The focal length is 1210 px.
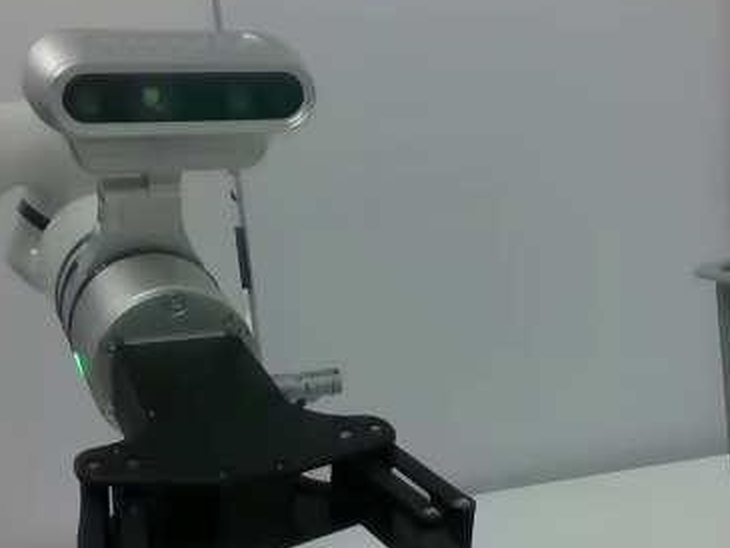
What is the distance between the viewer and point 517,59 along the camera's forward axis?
85.4 cm

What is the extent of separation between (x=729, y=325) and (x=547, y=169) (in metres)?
0.43

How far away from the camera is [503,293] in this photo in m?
0.88

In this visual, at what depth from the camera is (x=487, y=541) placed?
2.508ft

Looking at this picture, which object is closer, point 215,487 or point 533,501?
point 215,487

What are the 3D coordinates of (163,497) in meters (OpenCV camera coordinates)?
(-0.060, 0.066, 0.357)

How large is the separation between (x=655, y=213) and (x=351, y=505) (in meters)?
0.56

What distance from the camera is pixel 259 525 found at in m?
0.36

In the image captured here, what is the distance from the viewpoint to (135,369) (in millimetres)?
411

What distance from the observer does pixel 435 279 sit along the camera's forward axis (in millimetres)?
865

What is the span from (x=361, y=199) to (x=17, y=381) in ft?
0.87

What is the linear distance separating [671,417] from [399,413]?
210 mm

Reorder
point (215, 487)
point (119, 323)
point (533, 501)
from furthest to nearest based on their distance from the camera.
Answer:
point (533, 501) → point (119, 323) → point (215, 487)

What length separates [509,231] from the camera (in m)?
0.87

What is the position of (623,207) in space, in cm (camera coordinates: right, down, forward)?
(18.8, -4.9, 88.3)

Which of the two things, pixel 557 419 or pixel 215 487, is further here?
pixel 557 419

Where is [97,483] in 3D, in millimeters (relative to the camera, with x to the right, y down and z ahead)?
(-78, 61, 354)

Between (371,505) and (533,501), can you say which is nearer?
(371,505)

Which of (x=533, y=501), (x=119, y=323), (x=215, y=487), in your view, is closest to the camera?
(x=215, y=487)

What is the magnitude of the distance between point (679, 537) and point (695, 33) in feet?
1.19

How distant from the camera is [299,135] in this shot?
83.4 centimetres

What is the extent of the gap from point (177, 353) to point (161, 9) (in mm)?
441

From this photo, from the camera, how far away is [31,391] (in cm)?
82.4
